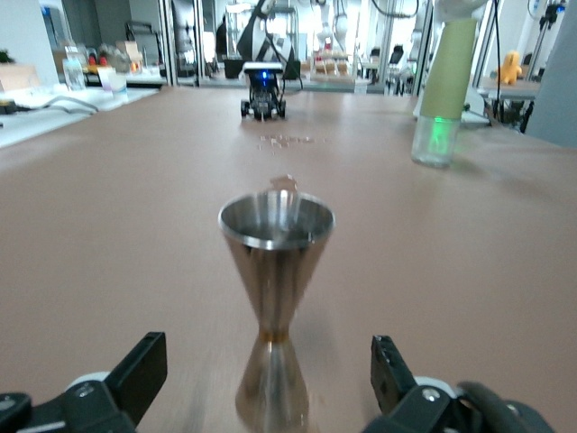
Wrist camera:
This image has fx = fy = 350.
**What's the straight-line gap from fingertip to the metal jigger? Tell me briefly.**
5.8 cm in a straight line.

